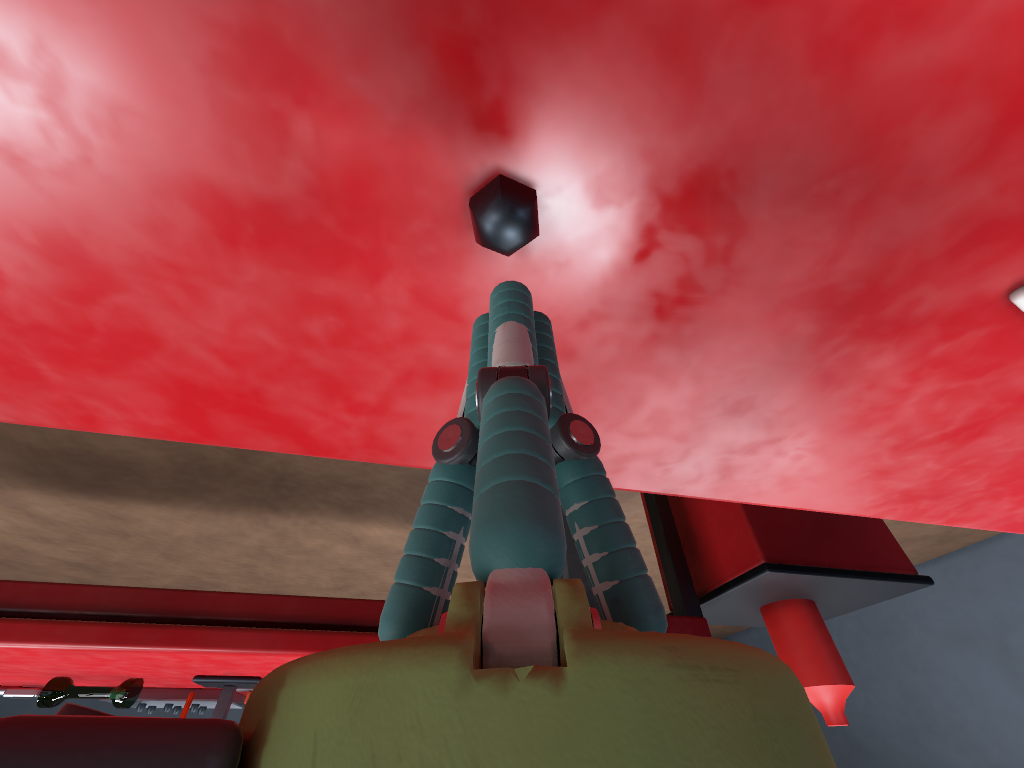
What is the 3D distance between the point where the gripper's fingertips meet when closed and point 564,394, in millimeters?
29

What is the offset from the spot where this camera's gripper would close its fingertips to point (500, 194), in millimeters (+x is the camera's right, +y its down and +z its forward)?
(-5, -66, 42)

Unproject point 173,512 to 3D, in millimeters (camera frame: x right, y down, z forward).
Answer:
(-1916, 727, 2278)

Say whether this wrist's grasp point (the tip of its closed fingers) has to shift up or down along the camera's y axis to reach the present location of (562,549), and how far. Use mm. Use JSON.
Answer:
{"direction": "down", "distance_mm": 38}

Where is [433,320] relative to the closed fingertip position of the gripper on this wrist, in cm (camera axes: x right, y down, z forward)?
(-4.7, -2.2, 10.9)

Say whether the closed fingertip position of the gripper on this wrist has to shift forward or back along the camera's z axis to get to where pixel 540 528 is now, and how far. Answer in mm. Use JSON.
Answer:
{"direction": "back", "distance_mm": 79}

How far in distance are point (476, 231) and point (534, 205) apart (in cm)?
2.9

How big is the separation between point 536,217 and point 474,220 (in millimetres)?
29

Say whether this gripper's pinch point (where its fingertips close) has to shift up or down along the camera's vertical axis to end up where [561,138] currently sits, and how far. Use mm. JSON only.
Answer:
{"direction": "up", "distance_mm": 89}

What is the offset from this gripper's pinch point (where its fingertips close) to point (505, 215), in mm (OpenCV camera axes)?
(-3, -57, 42)

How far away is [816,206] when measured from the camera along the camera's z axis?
0.635ft

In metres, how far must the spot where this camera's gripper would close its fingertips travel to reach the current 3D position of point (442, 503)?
0.059

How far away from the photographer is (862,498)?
1.350 feet

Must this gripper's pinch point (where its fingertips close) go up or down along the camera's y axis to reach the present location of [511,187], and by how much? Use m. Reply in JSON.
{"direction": "up", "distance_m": 0.071}

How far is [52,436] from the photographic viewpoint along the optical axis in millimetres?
1747

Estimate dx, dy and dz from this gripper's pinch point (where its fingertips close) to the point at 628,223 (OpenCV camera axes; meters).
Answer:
(0.057, -0.063, 0.067)

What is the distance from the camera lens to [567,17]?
14.3 centimetres

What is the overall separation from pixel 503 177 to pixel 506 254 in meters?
0.033

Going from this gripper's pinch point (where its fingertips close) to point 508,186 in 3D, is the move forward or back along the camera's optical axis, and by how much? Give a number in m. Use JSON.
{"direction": "forward", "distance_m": 0.045}

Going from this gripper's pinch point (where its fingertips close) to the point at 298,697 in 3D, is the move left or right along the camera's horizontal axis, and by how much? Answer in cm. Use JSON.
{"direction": "left", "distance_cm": 2.2}
